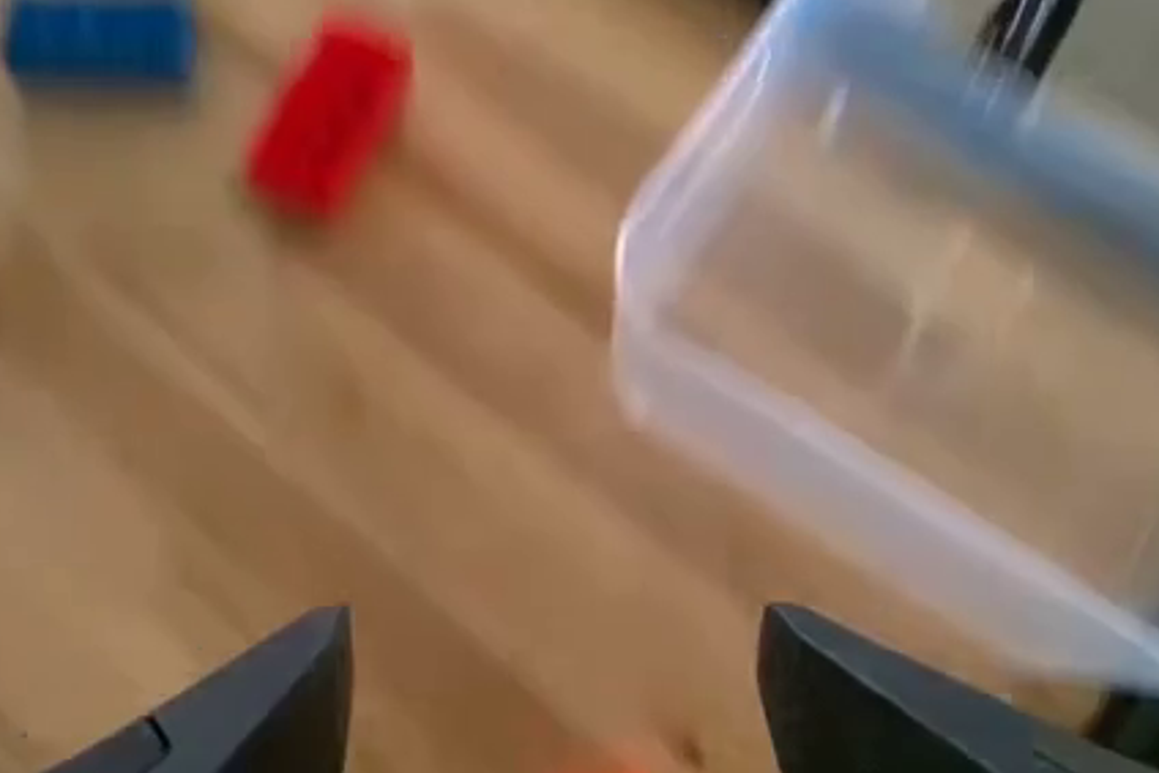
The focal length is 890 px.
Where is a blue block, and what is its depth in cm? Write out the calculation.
Position in the image: (77, 39)
Edge pixels: (6, 40), (195, 40)
Apparent span = 195 - 6 = 189 px
Physical span ≈ 6.5 cm
Depth = focal length × physical span / apparent span = 890 × 6.5 / 189 = 30.6 cm
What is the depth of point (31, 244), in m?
0.298
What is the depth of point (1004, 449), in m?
0.293
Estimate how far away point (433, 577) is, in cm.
28.1
